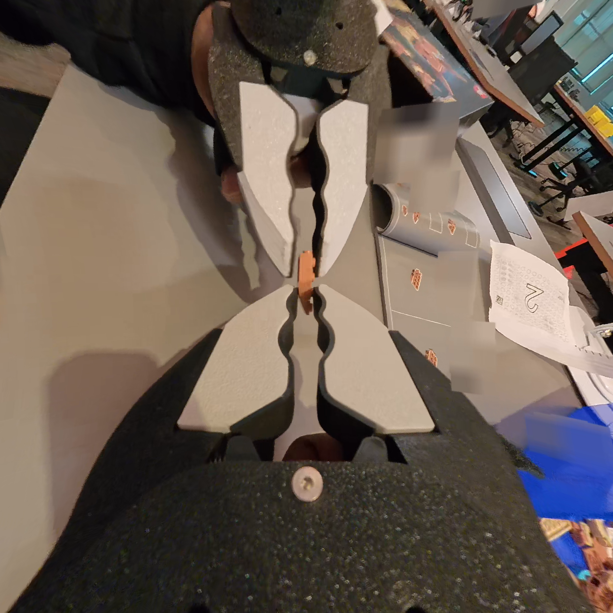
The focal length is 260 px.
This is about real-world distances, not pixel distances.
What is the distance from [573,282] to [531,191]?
159.6 cm

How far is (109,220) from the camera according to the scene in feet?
0.572

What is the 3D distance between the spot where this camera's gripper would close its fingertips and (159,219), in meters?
0.129

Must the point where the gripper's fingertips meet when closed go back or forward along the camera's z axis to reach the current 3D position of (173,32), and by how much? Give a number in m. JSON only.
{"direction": "forward", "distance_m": 0.033}

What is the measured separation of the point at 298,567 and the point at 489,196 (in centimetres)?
62.2

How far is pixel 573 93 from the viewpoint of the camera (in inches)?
138.52

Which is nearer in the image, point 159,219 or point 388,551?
point 388,551

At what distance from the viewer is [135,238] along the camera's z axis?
17.7cm

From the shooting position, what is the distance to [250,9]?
4.57 inches

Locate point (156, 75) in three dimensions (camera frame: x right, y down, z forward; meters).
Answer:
(-0.120, -0.185, 0.206)

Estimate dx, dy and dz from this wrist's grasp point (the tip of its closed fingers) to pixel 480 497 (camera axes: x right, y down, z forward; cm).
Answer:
(3.5, 4.8, -9.2)

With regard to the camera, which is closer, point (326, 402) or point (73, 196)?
point (326, 402)

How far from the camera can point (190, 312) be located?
172 millimetres

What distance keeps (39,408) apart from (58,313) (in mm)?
50

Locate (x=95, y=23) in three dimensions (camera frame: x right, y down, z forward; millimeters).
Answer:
(-152, -204, 186)

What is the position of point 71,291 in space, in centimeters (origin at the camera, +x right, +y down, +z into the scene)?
(-13.6, -0.8, 14.9)

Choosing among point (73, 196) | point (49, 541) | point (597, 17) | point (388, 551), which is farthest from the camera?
point (597, 17)

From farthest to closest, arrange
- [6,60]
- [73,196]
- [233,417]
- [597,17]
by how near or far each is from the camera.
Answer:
1. [597,17]
2. [6,60]
3. [73,196]
4. [233,417]

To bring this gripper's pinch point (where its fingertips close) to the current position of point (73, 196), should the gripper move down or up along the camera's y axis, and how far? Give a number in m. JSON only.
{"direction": "up", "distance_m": 0.064}

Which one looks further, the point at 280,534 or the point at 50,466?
the point at 50,466

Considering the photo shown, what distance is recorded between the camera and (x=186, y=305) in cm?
17.3

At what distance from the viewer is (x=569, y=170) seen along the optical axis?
4540 millimetres

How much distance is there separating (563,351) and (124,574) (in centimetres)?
45.6

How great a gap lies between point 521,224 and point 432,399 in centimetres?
60.8

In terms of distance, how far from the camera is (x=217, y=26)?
4.57 inches

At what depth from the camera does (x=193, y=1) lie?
16.5cm

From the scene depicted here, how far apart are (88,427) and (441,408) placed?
0.527 feet
